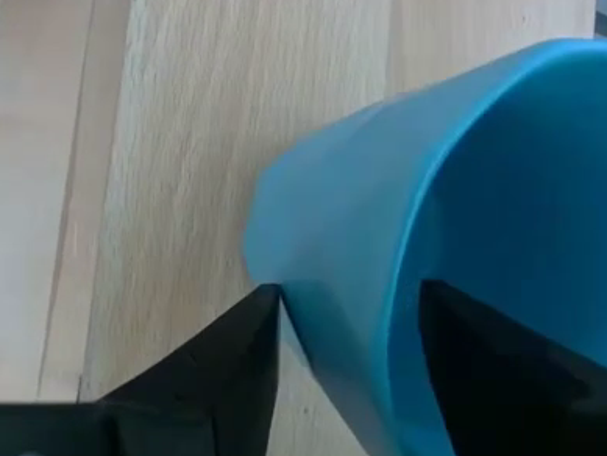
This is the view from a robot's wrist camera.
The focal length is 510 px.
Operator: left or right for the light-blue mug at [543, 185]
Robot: Right
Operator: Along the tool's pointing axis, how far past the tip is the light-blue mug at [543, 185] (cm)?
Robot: 3.5cm
